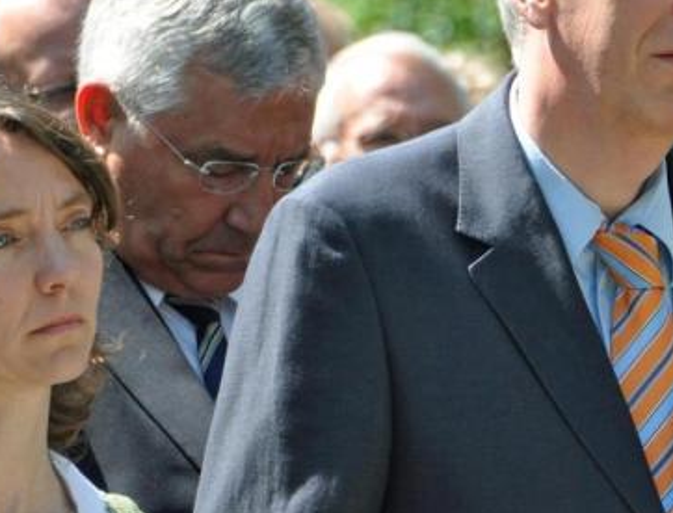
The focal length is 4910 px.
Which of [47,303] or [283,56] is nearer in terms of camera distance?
[47,303]

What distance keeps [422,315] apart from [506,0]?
32.5 inches

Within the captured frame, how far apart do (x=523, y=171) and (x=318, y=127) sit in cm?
619

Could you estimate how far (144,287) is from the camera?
852 centimetres

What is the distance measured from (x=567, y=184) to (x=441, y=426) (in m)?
0.57

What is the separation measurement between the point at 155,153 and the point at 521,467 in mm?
1873

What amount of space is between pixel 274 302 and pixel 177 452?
1.04 metres

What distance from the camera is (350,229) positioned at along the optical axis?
6919 millimetres

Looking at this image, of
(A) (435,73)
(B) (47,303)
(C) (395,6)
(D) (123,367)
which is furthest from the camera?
(C) (395,6)

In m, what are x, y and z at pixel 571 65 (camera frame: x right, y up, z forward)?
(0.35, 0.28, 7.21)

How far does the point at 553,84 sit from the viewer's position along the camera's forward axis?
7264 millimetres

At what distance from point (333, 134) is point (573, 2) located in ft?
19.8

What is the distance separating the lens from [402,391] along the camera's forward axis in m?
6.86

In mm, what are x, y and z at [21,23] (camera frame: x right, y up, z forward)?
(-721, 534, 11219)

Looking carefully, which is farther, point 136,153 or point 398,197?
point 136,153

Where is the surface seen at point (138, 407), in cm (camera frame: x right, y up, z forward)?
(-32, -25, 798)

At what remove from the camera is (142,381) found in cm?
805

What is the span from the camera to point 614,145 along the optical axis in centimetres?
723

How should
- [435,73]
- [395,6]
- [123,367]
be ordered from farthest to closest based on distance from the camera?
[395,6], [435,73], [123,367]

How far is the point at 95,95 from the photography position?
870 cm

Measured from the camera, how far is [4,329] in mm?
6720

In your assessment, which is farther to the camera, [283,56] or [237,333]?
[283,56]

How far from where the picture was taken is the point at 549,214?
717 centimetres
